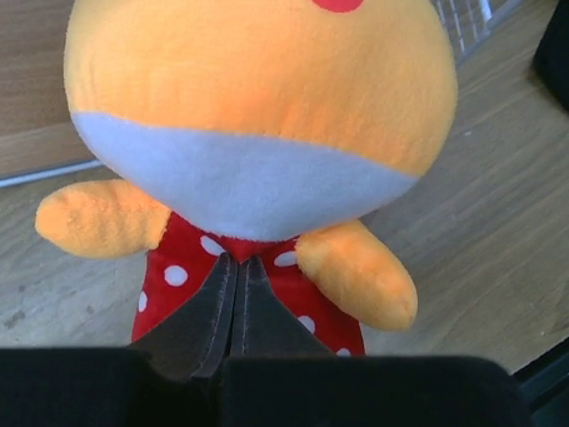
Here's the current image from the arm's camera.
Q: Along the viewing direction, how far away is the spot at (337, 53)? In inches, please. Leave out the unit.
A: 4.4
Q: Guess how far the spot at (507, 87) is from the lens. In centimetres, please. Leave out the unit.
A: 28.9
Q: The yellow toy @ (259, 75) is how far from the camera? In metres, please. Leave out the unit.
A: 0.108
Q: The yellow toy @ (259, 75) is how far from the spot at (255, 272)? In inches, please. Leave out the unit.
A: 1.9
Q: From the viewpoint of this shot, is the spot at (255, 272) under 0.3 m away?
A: Yes
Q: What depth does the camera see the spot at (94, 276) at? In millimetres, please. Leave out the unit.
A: 255
